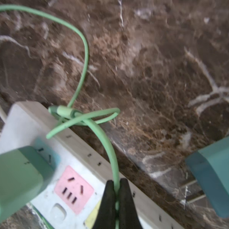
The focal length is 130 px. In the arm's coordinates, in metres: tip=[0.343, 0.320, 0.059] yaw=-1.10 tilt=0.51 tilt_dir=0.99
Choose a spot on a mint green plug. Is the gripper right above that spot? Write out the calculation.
Mint green plug: pixel (3, 182)
Going straight down, the gripper lands at: (128, 163)
Error right in the image ≈ -0.077 m
Error up in the image ≈ 0.005 m (measured in the arm's xy plane; from this camera angle, the point appears below the landing spot)
Image right, in the arm's axes = (cos(yaw), sin(yaw)) = (cos(-1.10), sin(-1.10)) = (0.454, -0.891)
Image up, in the arm's axes = (-sin(yaw), cos(yaw)) = (0.891, 0.454)
Move = error right × image right + error up × image up = -0.077 × (0.454, -0.891) + 0.005 × (0.891, 0.454) = (-0.031, 0.071) m
Target = tip + move = (0.343, 0.320) + (-0.031, 0.071) = (0.312, 0.391) m
Length of the move = √((-0.031)² + 0.071²) = 0.077 m
Lined up (within 0.02 m)? 0.077 ≥ 0.02, so no
